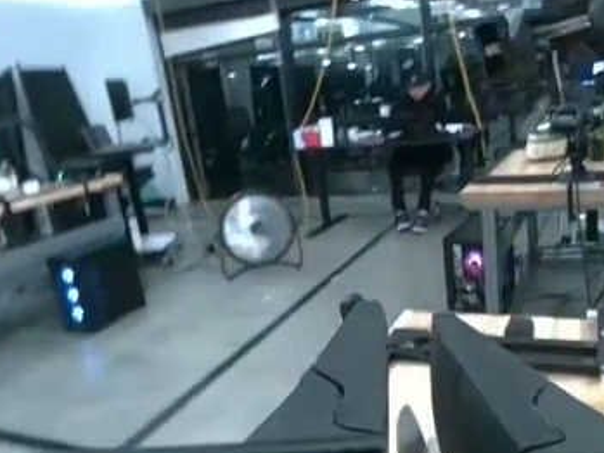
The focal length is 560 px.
- How far is the spot at pixel column 549, row 234 from where the picture was taken in m? No need to be exact.
- 3.2 m
- How far from the spot at pixel column 156, row 274 is the spot at pixel column 108, row 412 in m? No need to be exact.
- 2.0 m
- What's the depth to the spot at pixel column 362, row 199 in m? No need to be exact.
- 5.1 m
- Camera distance of the spot at pixel column 108, row 412 in m? No need to be exact.
- 2.6 m
- Does the spot at pixel column 262, row 147 appear closer to the camera than the spot at pixel column 433, row 73 in this picture? Return a boolean.
- false
- For this image, determine the depth of the spot at pixel column 161, row 294. [m] No need to be exact.
- 4.0 m
- Quick check: how far is the spot at pixel column 362, row 199 from the spot at pixel column 262, row 147 in m? No need to be exact.
- 1.1 m
